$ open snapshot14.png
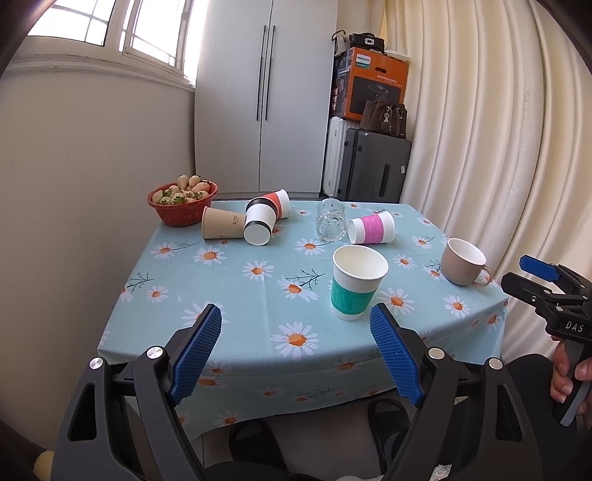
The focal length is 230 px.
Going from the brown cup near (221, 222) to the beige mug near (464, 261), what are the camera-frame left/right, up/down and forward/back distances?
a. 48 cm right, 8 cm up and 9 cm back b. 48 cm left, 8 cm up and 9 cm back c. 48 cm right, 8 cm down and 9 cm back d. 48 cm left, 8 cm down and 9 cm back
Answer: c.
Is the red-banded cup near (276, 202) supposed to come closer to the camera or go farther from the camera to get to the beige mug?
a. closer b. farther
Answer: a.
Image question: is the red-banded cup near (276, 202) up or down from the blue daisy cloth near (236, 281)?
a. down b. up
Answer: b.
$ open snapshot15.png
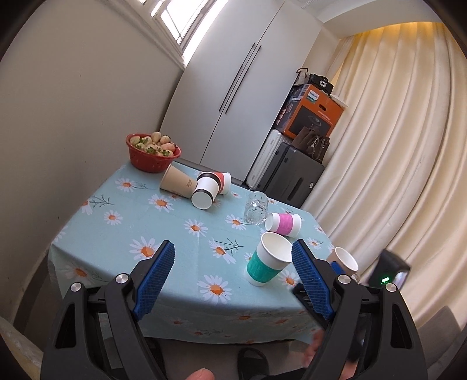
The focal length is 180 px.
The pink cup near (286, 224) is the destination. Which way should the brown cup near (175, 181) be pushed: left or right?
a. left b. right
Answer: b.
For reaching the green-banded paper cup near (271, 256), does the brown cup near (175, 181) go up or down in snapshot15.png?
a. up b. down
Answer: b.
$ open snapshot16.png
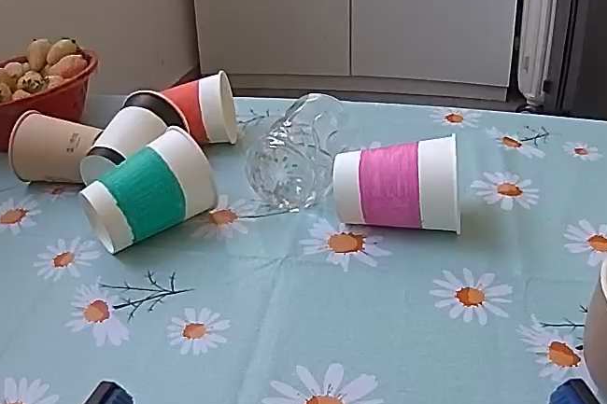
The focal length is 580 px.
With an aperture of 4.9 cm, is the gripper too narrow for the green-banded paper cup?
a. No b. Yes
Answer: b.
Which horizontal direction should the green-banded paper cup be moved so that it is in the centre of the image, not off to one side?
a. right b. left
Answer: a.
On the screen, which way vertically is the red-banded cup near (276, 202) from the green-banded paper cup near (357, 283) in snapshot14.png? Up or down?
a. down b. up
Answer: b.
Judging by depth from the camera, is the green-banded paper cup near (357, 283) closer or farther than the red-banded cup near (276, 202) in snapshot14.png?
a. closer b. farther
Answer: a.
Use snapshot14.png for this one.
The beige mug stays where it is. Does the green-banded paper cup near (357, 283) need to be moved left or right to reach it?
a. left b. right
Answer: b.
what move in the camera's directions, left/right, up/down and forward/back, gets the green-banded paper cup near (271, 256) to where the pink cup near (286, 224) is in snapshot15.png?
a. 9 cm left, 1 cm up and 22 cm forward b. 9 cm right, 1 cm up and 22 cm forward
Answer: b.
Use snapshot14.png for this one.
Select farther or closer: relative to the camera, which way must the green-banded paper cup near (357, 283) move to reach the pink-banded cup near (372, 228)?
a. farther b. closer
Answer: a.
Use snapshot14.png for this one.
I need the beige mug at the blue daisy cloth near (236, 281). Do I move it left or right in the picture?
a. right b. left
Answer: b.
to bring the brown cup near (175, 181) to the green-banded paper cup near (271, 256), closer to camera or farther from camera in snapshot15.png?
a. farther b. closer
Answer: b.
